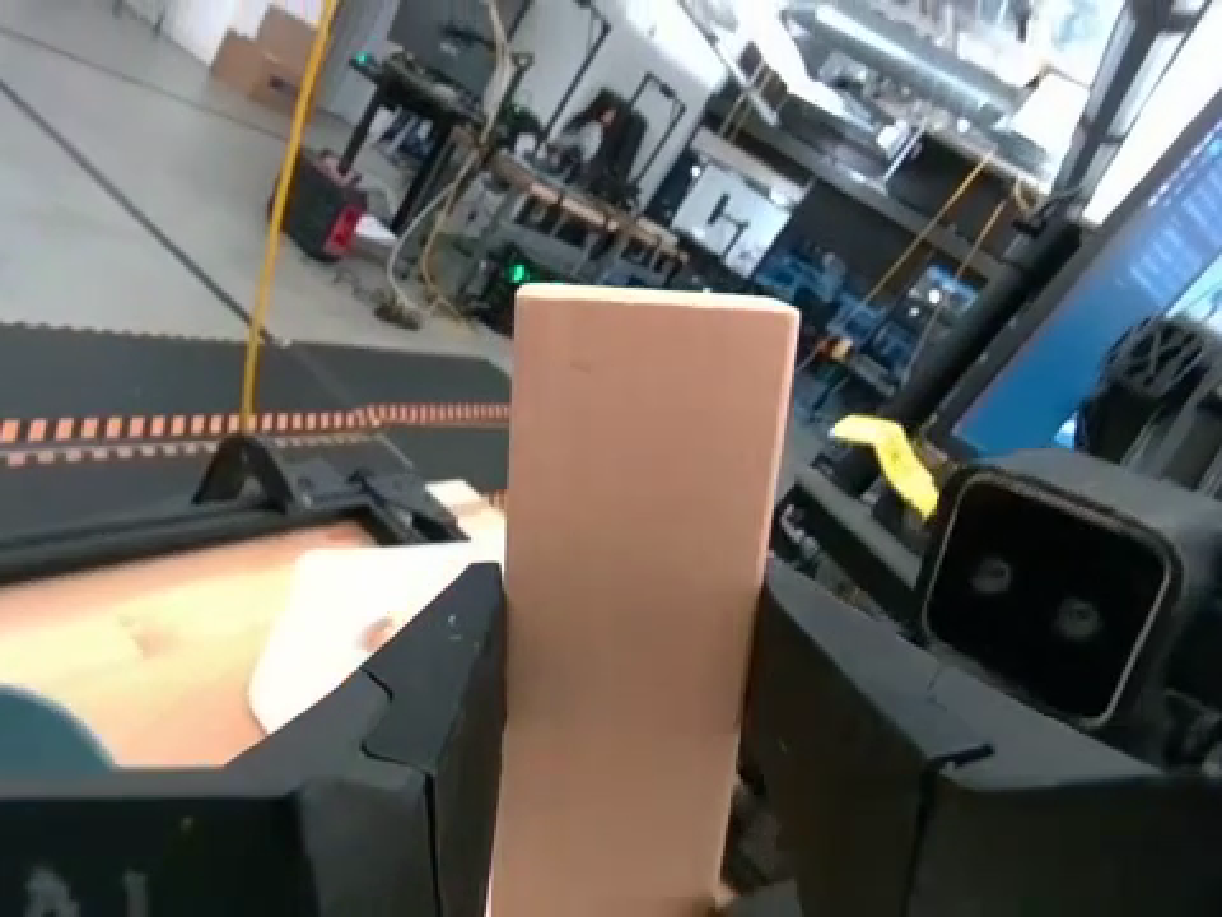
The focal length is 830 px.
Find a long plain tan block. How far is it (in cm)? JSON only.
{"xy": [650, 370], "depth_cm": 8.5}
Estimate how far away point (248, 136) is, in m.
4.996
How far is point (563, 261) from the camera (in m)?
4.630
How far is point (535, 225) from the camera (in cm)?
462.3
